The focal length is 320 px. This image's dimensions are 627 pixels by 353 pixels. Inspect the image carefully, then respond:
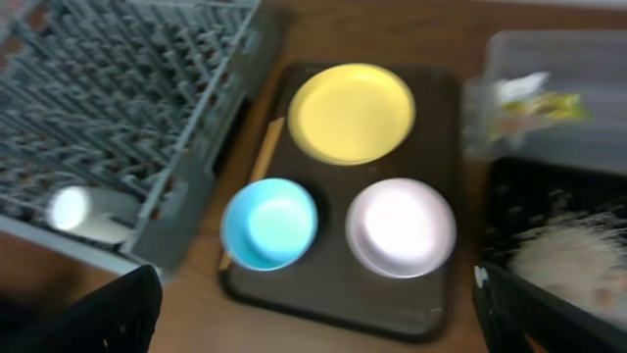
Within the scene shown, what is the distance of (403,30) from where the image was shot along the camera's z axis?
1.868 ft

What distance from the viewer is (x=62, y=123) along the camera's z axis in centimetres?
57.6

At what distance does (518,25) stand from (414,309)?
0.498 m

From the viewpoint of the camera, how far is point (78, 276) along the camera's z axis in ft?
1.517

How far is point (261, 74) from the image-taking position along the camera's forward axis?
0.559 metres

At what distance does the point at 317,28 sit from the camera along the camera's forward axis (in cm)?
60.6

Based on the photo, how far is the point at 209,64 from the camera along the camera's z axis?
59.0cm

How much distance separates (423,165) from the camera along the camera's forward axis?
1.478 feet

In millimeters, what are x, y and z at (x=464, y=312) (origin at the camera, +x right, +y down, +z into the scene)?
(179, 159, 366)

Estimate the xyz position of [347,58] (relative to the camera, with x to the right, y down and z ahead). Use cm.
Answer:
(6.5, -20.6, 56.2)

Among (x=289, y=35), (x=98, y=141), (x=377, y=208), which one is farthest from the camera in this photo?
(x=289, y=35)

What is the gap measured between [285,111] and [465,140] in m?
0.280

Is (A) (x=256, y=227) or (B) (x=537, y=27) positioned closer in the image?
(A) (x=256, y=227)

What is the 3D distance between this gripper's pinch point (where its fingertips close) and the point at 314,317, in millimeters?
324

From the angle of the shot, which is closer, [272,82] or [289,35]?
[272,82]

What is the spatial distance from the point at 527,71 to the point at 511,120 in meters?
0.084

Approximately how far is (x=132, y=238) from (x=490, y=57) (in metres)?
0.484

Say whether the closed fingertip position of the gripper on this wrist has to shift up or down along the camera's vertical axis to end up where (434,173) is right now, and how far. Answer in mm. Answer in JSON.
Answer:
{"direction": "up", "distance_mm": 37}

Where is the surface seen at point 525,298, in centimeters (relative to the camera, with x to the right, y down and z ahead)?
(4.9, 2.8, 7.2)

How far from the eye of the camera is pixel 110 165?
0.522 metres

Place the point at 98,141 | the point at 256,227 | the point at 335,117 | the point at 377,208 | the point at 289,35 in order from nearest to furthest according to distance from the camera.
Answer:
the point at 377,208 < the point at 256,227 < the point at 335,117 < the point at 98,141 < the point at 289,35

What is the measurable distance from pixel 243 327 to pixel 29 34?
69.3 cm

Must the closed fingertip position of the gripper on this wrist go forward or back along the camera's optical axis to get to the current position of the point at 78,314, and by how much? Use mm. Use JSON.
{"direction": "back", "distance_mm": 28}

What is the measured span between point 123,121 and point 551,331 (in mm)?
637

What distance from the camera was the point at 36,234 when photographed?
47.0 cm

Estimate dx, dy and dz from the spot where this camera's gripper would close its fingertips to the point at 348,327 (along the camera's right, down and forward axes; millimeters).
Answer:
(45, 147, 282)

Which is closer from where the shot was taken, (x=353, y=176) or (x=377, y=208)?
(x=377, y=208)
